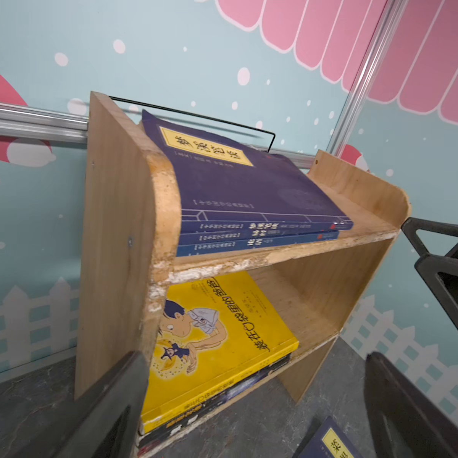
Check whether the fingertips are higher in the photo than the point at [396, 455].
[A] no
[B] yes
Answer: [B]
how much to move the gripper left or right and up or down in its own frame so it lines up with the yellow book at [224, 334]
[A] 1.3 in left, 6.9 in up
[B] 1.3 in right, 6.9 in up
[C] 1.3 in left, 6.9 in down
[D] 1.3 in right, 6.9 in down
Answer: [C]
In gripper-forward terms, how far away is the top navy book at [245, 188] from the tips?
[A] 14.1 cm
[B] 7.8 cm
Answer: [A]
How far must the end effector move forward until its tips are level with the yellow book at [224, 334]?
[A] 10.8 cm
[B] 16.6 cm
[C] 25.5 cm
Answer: [B]
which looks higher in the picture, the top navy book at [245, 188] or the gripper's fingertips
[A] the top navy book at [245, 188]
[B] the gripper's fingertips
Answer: [A]
